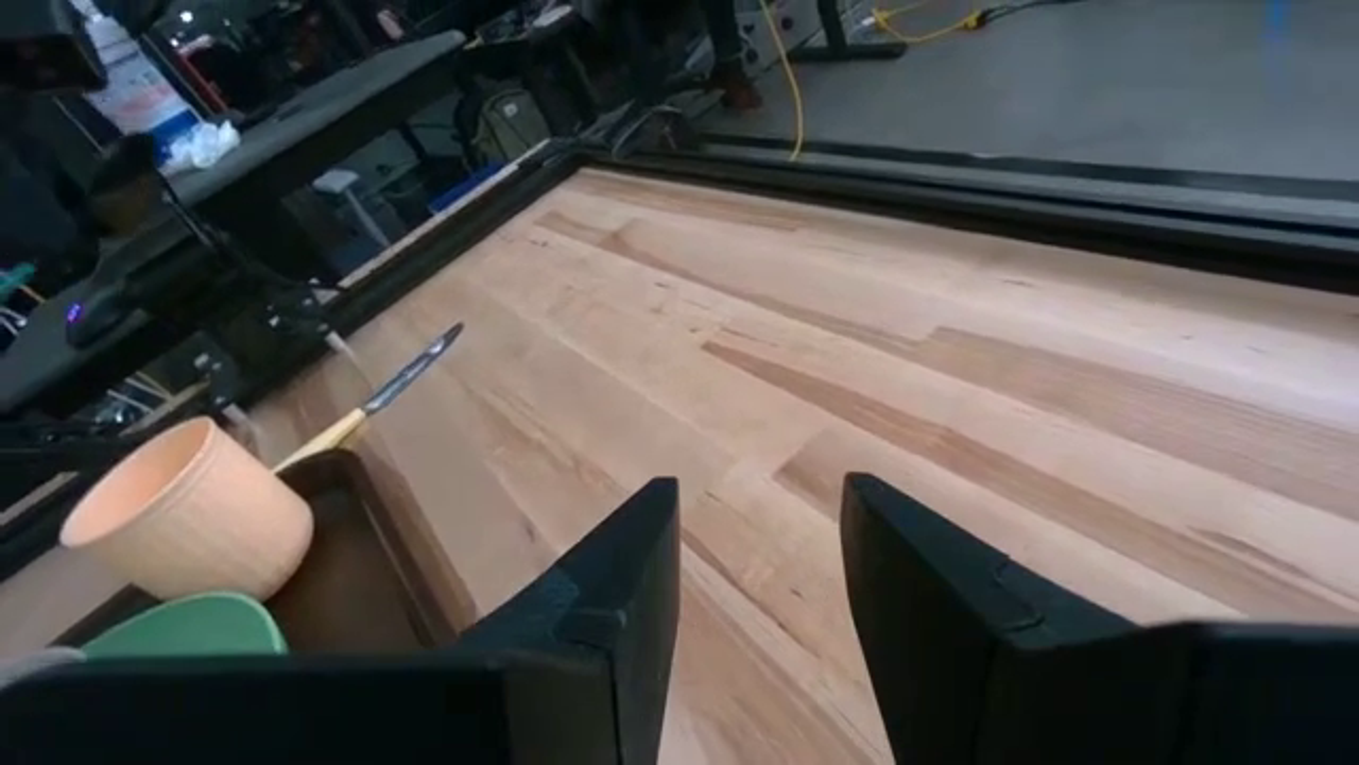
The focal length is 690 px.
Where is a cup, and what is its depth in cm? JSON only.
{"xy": [192, 519], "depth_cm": 34.7}
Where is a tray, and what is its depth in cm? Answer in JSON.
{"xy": [355, 606], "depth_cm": 35.8}
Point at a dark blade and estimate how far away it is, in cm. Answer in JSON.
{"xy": [398, 383], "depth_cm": 53.6}
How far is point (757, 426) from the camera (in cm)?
33.6
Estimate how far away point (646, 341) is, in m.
0.436
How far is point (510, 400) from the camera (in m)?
0.451
